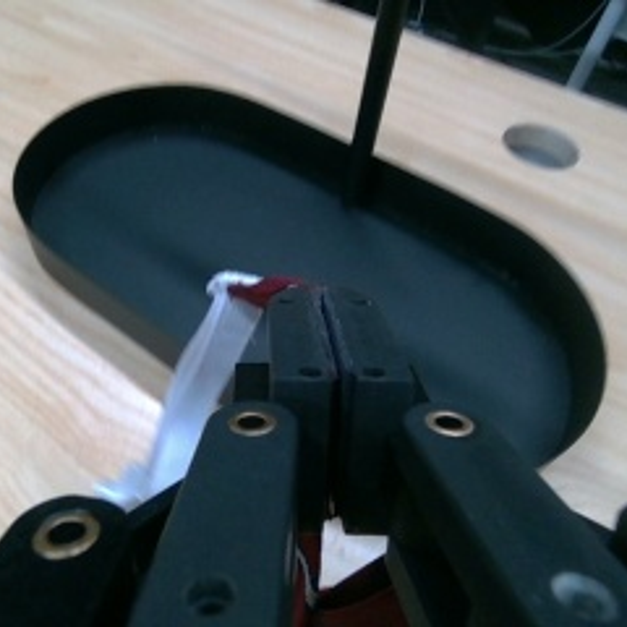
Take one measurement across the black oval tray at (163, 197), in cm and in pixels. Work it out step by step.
Real span: about 29.3 cm
Edges: (25, 150), (596, 403)
Apparent span = sqrt((596 - 25)^2 + (403 - 150)^2) = 625 px
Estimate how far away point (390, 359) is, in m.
0.083
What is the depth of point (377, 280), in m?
0.283
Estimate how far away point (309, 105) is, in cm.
38.3
